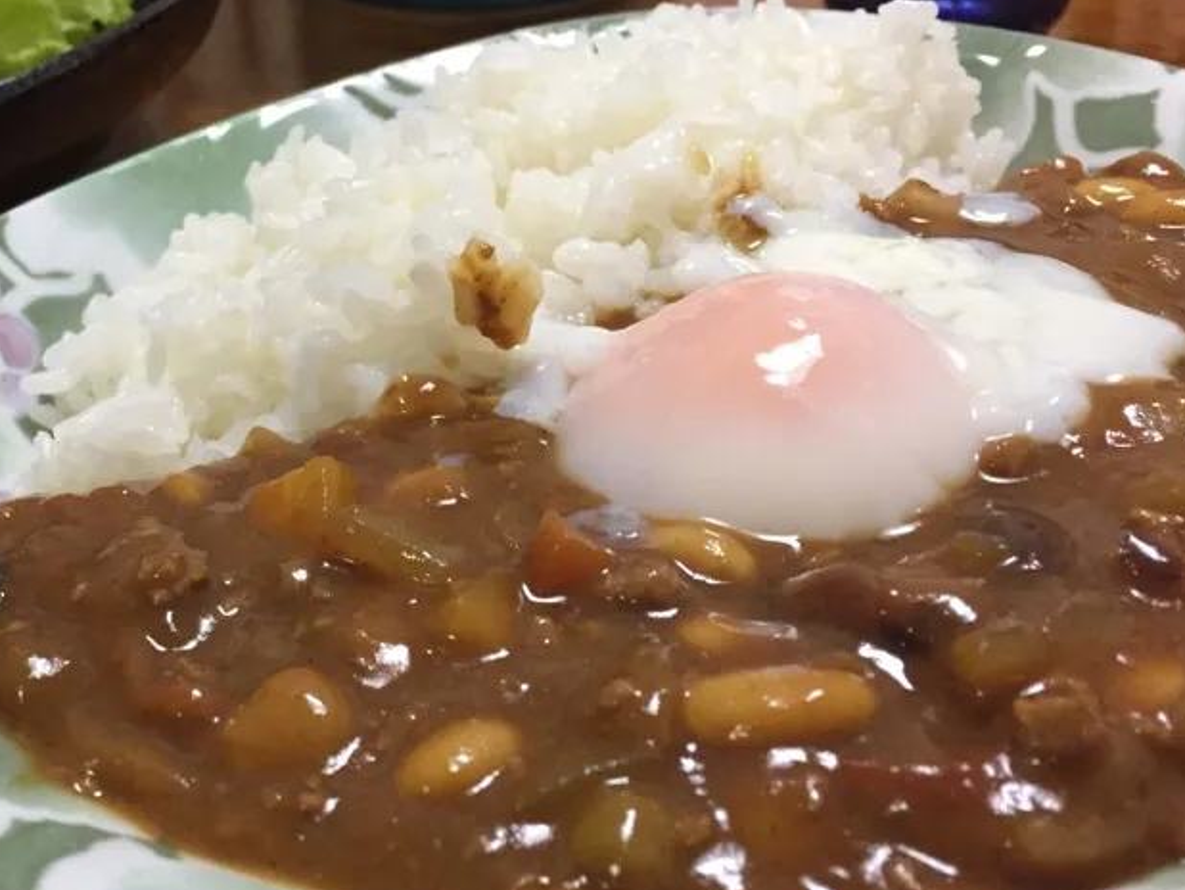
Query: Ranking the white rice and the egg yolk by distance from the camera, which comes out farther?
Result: white rice
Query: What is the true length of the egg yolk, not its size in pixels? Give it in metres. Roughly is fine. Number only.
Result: 0.05
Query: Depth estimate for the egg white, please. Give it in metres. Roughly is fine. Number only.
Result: 0.31
